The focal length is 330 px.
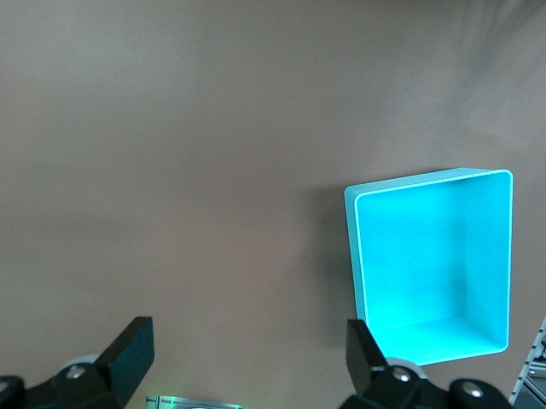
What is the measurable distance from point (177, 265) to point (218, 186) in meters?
0.17

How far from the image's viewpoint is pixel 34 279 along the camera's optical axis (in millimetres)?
595

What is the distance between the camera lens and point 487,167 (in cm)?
58.8

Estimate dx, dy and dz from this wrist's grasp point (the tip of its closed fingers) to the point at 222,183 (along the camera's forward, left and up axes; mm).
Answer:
(406, 80, 98)

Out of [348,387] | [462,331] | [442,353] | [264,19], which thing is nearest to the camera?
[264,19]

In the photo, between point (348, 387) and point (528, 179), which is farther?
point (348, 387)

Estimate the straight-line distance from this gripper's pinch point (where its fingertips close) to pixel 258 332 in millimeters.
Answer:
519

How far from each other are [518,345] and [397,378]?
0.79 metres

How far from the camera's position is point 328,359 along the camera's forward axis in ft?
2.20

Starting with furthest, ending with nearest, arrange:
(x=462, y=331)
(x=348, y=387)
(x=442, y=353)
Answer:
(x=348, y=387)
(x=462, y=331)
(x=442, y=353)

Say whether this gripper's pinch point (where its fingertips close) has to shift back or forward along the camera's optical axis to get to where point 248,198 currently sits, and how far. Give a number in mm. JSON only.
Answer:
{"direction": "forward", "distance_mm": 415}

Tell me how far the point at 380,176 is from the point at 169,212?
14.78 inches

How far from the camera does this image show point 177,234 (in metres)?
0.59

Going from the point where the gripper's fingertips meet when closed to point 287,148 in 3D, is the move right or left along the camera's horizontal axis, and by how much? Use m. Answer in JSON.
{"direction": "right", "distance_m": 0.033}

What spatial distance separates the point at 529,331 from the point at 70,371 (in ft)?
2.80

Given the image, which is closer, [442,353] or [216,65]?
[216,65]

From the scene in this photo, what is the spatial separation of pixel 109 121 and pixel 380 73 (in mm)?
450

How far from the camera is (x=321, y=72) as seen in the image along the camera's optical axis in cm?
53.4

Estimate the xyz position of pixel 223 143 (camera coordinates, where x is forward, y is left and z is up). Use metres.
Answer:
(0.553, 0.085, 0.104)

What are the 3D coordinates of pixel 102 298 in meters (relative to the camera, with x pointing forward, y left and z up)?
(0.611, 0.321, -0.173)

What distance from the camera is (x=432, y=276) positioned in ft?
2.09

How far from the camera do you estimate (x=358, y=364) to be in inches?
4.96

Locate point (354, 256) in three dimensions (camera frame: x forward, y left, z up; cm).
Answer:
(57.3, -13.8, -8.9)

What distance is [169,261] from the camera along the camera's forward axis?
1.969ft

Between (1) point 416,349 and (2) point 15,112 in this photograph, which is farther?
(1) point 416,349

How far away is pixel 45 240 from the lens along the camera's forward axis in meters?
0.58

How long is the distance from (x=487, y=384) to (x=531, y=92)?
2.118ft
